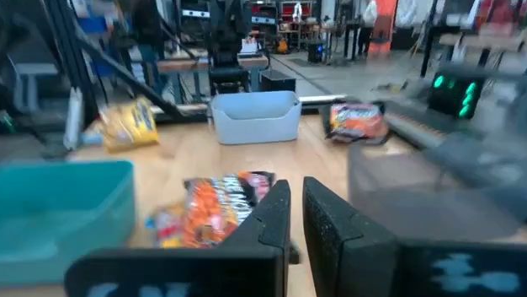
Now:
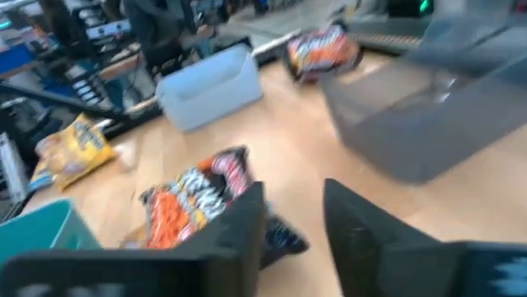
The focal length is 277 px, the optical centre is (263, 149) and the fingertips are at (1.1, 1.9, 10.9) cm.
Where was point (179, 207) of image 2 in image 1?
[215, 199]
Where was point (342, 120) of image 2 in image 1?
[355, 183]
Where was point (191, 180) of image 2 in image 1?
[229, 184]
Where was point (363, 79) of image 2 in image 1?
[383, 158]
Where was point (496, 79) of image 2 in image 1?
[484, 196]
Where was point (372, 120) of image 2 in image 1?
[379, 192]
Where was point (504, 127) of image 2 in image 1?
[480, 235]
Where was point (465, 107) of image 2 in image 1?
[450, 206]
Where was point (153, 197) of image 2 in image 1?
[197, 185]
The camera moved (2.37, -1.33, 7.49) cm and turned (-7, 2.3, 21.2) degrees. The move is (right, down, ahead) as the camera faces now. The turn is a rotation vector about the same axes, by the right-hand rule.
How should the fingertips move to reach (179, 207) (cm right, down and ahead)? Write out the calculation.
Same point in image 1: (215, 199)
Lens distortion: small
Without the rotation = (215, 199) rotated by (7, -2.3, -21.2) degrees = (220, 181)
Parallax in x = 220 − 179 = 41 px
Pixels from centre = 220 − 263 = -43 px
Depth = (focal length × move right − pixels from centre × move ahead) ÷ parallax = (277 × 2.37 − (-43) × 7.49) ÷ 41 = (656.49 − (-322.07)) ÷ 41 = 978.56 ÷ 41 = 23.9 cm
Right of the camera = (x − centre x) × depth ÷ focal length = (179 − 263) × 23.9 ÷ 277 = -7.2 cm
Down from the camera = (y − centre y) × depth ÷ focal length = (207 − 149) × 23.9 ÷ 277 = 5.0 cm
From the fingertips = (right, down, depth) − fingertips = (-7.2, 5.0, 23.9) − (1.1, 1.9, 10.9) = (-8.3, 3.1, 13.0) cm
Between the fingers? no
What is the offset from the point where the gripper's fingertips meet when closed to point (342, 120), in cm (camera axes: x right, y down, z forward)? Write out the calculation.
Same point in image 1: (355, 183)
Lens distortion: small
Without the rotation = (355, 183) rotated by (7, -2.3, -21.2) degrees = (343, 117)
Parallax in y = 117 − 120 = -3 px, too small to triangulate
Depth ≈ 30.2 cm
Right of the camera = (x − centre x) × depth ÷ focal length = (342 − 263) × 30.2 ÷ 277 = 8.6 cm
Down from the camera = (y − centre y) × depth ÷ focal length = (120 − 149) × 30.2 ÷ 277 = -3.2 cm
From the fingertips = (right, down, depth) − fingertips = (8.6, -3.2, 30.2) − (1.1, 1.9, 10.9) = (7.5, -5.1, 19.3) cm
Between the fingers? no
